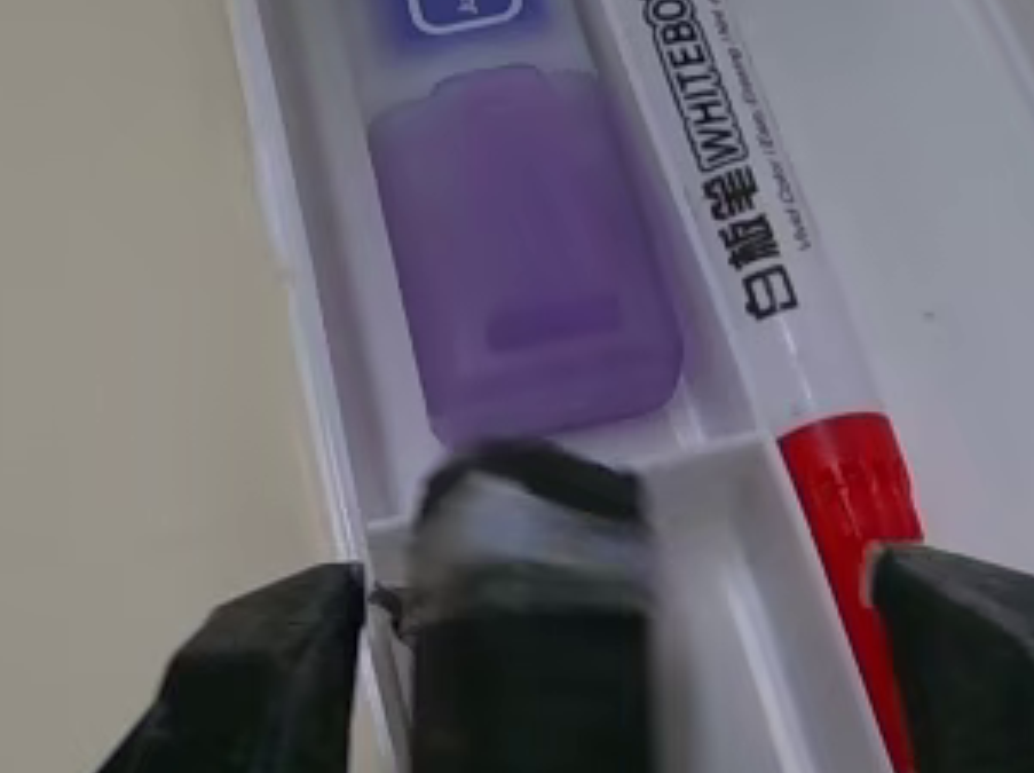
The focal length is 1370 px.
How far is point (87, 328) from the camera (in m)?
0.155
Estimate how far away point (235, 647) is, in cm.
8.5
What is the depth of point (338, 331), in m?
0.146
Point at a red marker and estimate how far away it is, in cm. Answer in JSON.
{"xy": [733, 180], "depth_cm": 13.2}
